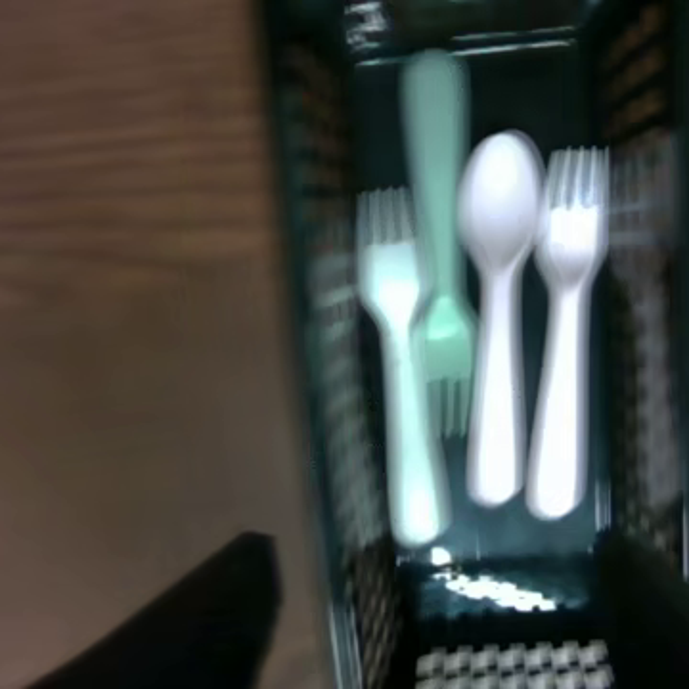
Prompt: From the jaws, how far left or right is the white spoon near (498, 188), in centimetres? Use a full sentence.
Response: Laterally, the white spoon near (498, 188) lies away from the gripper tips by 3.0 centimeters right.

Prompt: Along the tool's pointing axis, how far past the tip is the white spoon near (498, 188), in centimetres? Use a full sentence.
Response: In the gripper's forward direction, the gap from the tips to the white spoon near (498, 188) measures 19.5 centimeters.

